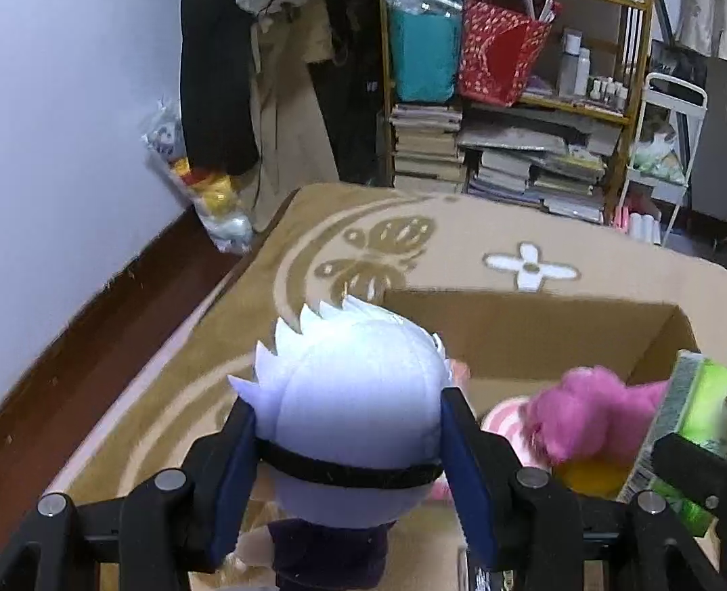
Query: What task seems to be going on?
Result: The gripper seems to be moving a white-haired doll into or out of a box of soft items.
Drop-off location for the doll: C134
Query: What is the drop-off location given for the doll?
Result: The drop-off location for the doll is C134.
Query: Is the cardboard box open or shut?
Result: The cardboard box is open.
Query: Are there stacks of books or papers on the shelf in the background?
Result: Yes, there are stacks of books or papers on the shelf.
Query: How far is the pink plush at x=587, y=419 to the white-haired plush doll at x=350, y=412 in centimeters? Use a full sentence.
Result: Going straight from the pink plush at x=587, y=419 to the white-haired plush doll at x=350, y=412 covers 18.9 centimetres.
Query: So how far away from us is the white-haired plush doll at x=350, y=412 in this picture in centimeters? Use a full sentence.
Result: The z-distance from the camera to the white-haired plush doll at x=350, y=412 is 10.4 centimetres.
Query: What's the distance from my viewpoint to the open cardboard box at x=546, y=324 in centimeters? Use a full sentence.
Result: From where the picture was taken, the open cardboard box at x=546, y=324 is about 29.3 centimetres away.
